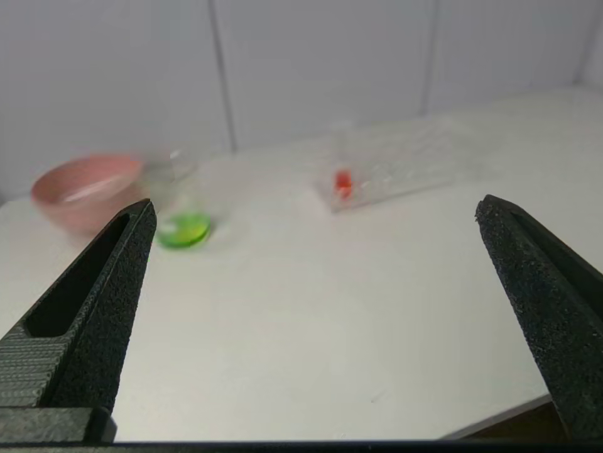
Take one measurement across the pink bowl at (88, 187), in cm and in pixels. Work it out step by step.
Real size ≈ 14.8 cm
Edge pixels: (49, 219), (132, 157)
Size in pixels = √((132 - 49)² + (219 - 157)²) = 104 px
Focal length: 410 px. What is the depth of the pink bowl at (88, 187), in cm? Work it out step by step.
Depth = focal length × real size / size in pixels = 410 × 14.8 / 104 = 58.3 cm
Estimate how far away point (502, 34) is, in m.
0.770
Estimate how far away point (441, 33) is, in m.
0.732
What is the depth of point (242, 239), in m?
0.531
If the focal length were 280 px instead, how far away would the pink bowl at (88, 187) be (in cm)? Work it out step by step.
Depth = focal length × real size / size in pixels = 280 × 14.8 / 104 = 39.8 cm
